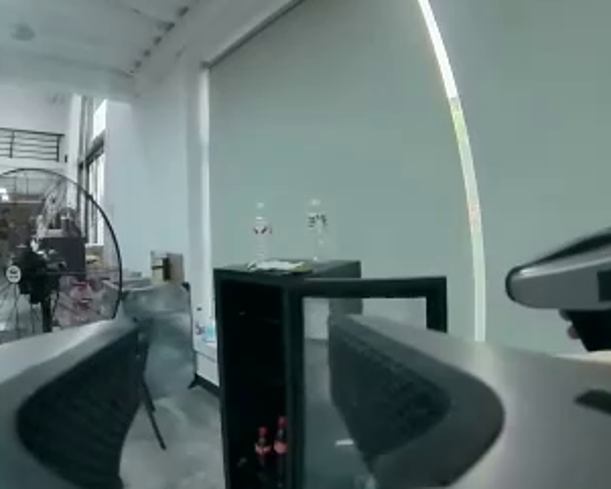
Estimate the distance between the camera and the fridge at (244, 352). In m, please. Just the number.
1.18
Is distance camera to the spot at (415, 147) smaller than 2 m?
yes
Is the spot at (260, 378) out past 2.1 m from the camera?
no
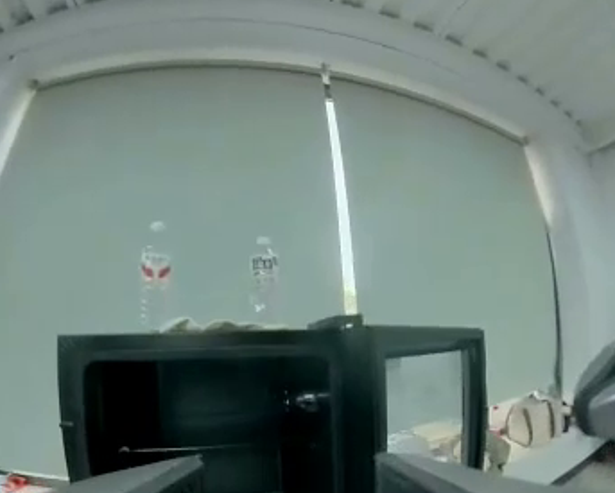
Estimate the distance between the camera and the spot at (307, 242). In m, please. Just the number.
1.25
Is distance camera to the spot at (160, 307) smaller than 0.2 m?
no
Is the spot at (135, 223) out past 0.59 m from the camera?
yes
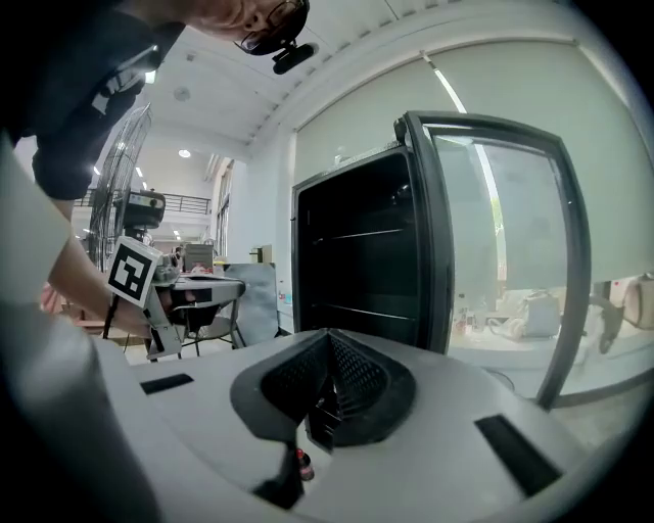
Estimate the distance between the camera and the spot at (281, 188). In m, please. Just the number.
1.75
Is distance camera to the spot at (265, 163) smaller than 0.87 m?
no
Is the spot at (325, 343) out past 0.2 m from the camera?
no
